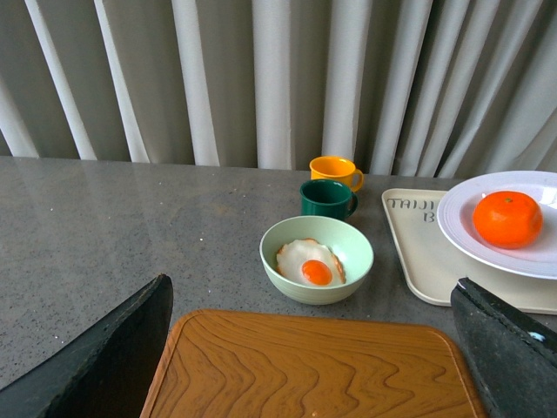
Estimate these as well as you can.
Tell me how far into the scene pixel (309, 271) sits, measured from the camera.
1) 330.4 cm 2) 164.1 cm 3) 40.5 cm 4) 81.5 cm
3) 40.5 cm
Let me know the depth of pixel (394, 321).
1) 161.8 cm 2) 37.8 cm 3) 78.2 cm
2) 37.8 cm
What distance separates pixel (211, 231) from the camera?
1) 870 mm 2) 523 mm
2) 523 mm
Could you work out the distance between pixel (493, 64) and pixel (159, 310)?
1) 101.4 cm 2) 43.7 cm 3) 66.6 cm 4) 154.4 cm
3) 66.6 cm
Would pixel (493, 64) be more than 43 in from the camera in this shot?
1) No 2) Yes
1) No
